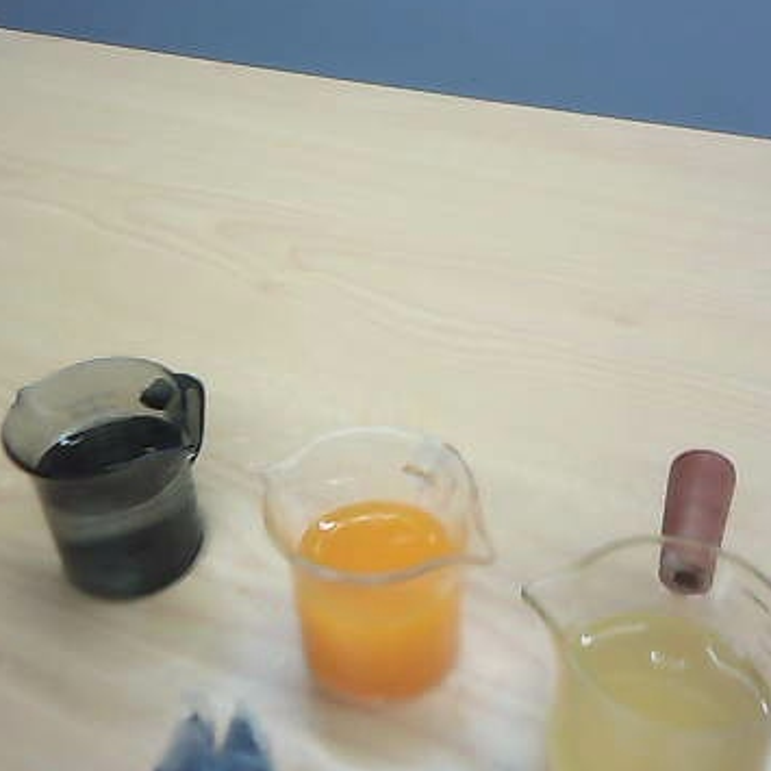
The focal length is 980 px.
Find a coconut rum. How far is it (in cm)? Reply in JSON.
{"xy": [120, 513], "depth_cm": 30.9}
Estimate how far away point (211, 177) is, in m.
0.574
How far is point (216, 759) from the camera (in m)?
0.086
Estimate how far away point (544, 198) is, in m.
0.521
